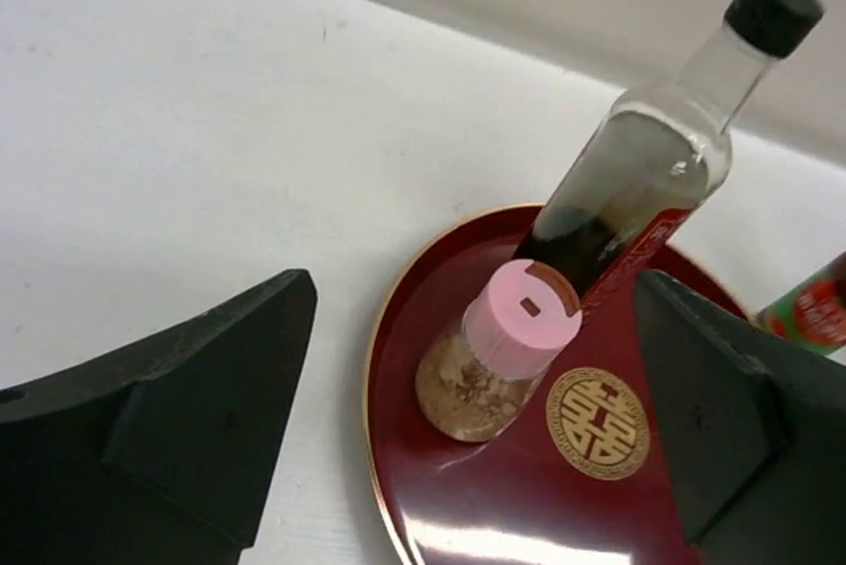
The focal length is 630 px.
- width of the pink-capped jar at (482, 367): 1.9 inches
- deeper of the pink-capped jar at (482, 367) and the round red tray at (557, 506): the round red tray
- nearer of the labelled sauce bottle at (653, 162) and the gold emblem at (595, 415): the labelled sauce bottle
